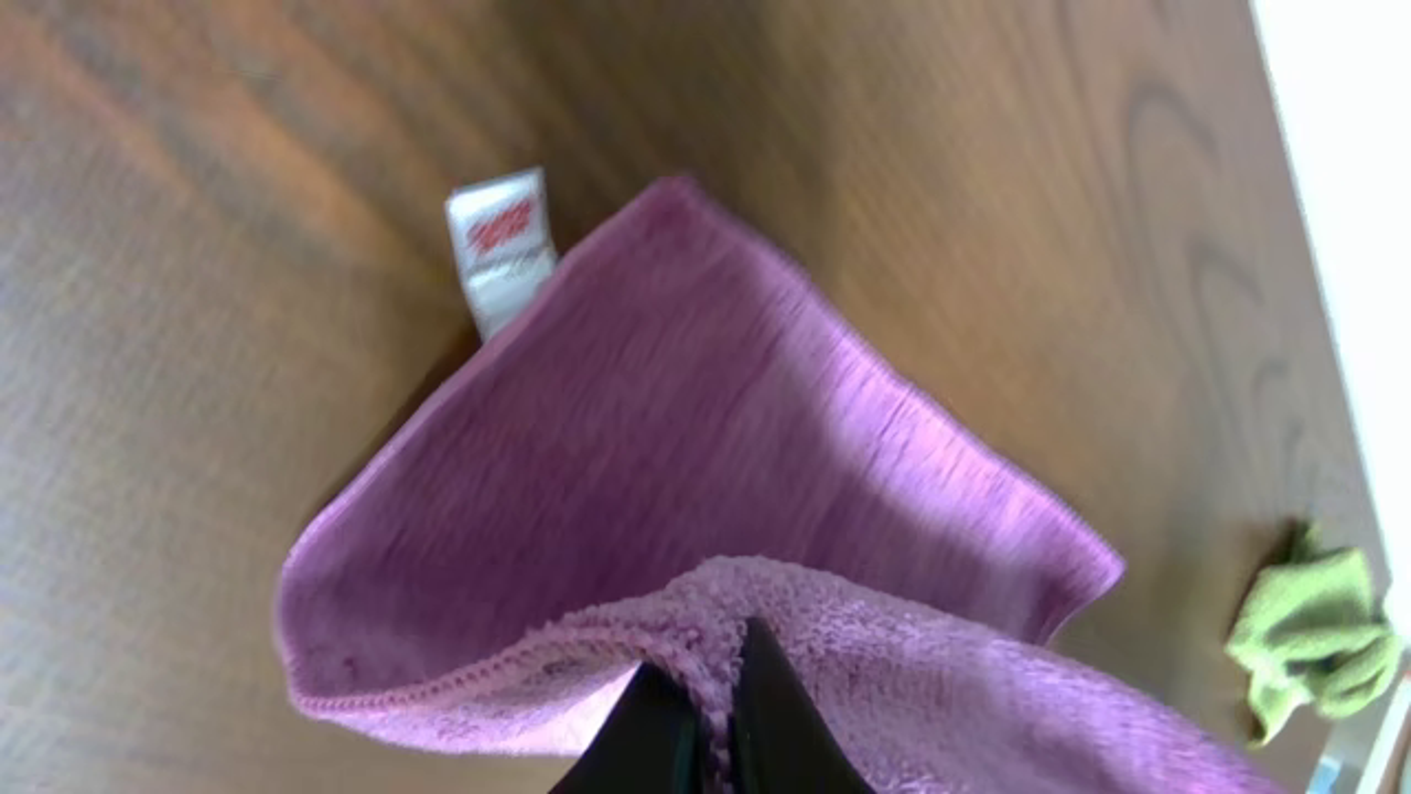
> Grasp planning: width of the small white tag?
0.9 inches
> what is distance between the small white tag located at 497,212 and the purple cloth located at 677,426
2.8 inches
